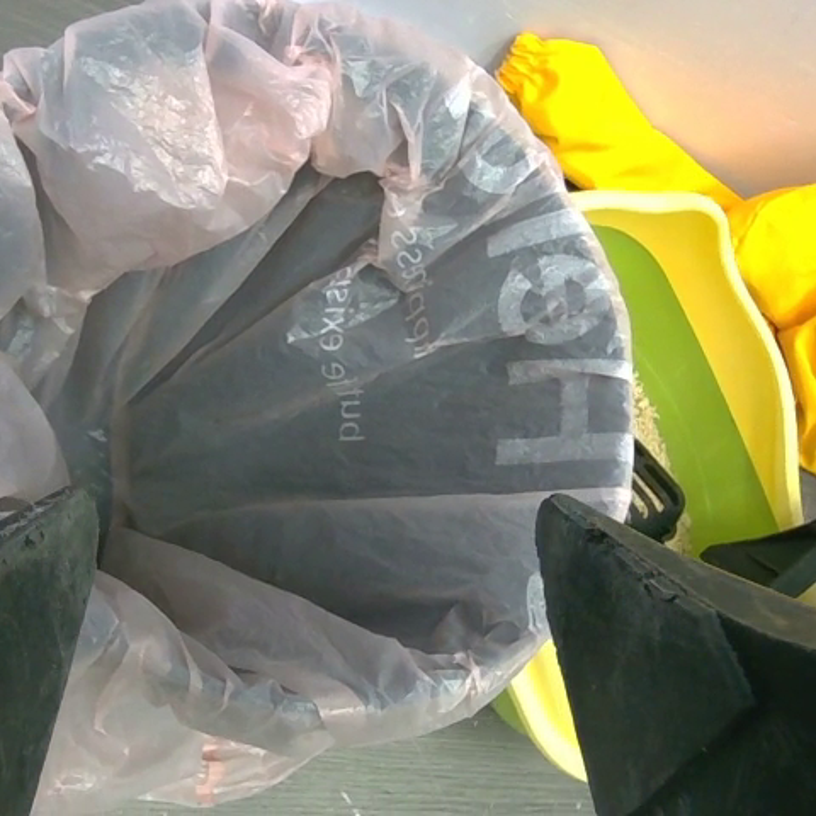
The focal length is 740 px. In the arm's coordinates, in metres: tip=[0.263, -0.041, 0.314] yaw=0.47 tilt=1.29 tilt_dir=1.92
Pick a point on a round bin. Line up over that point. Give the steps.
Round bin: pixel (286, 342)
Where the gripper would land: (179, 583)
Offset right in the picture ≈ 0.037 m
Offset up in the picture ≈ 0.099 m
Picture right, in the arm's axes = (cos(yaw), sin(yaw)) = (cos(0.47), sin(0.47)) = (0.892, 0.453)
Picture up, in the arm's axes = (-sin(yaw), cos(yaw)) = (-0.453, 0.892)
Move = offset right × picture right + offset up × picture up = 0.037 × (0.892, 0.453) + 0.099 × (-0.453, 0.892) = (-0.012, 0.105) m
Target = tip + move = (0.263, -0.041) + (-0.012, 0.105) = (0.251, 0.064) m
Distance to move = √((-0.012)² + 0.105²) = 0.106 m
Already lined up (within 0.02 m)? 0.106 ≥ 0.02, so no
